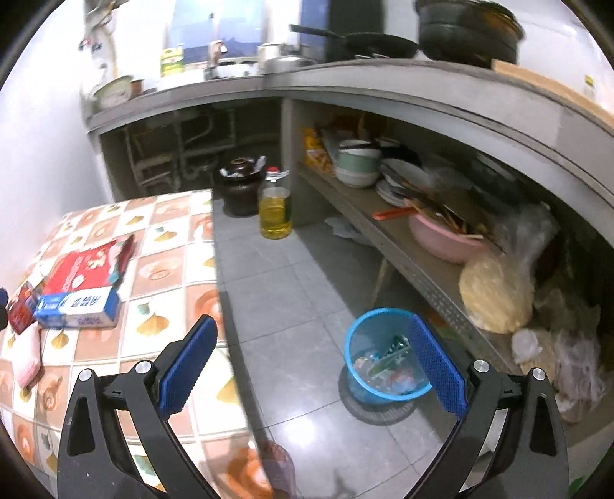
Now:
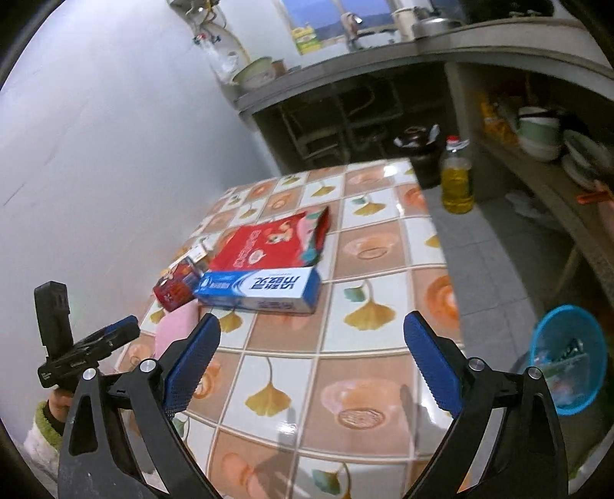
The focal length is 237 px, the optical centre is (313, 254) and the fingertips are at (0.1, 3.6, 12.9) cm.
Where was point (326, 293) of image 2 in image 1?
[124, 309]
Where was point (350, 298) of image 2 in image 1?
[141, 312]
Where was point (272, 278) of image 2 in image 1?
[84, 297]
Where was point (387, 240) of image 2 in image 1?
[172, 263]
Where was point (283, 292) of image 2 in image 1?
[91, 308]
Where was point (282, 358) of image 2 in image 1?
[97, 365]
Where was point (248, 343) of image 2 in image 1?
[74, 356]
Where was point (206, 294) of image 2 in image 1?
[42, 315]
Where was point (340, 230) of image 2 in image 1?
[140, 256]
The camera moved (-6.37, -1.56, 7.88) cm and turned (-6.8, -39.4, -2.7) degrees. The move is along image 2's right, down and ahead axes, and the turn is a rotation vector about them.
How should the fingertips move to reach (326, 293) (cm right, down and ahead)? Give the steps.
Same point in image 1: (124, 309)
Lens distortion: too large to triangulate
Depth by eye ≈ 28.4 cm
Right of the camera = (x - centre x) × depth / focal length = (326 - 313) × 28.4 / 237 = 1.6 cm
Down from the camera = (y - centre y) × depth / focal length = (293 - 254) × 28.4 / 237 = 4.7 cm
Offset = (right, down, depth) - fingertips = (1.6, 4.7, 28.4) - (0.1, 3.6, 12.9) = (1.5, 1.1, 15.5) cm
Would closing now pinch that exact spot? no
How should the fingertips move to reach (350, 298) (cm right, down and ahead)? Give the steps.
Same point in image 1: (141, 312)
Lens distortion: too large to triangulate
Depth by eye ≈ 26.5 cm
Right of the camera = (x - centre x) × depth / focal length = (350 - 313) × 26.5 / 237 = 4.1 cm
Down from the camera = (y - centre y) × depth / focal length = (298 - 254) × 26.5 / 237 = 4.9 cm
Offset = (right, down, depth) - fingertips = (4.1, 4.9, 26.5) - (0.1, 3.6, 12.9) = (4.0, 1.3, 13.6) cm
Would closing now pinch that exact spot? no
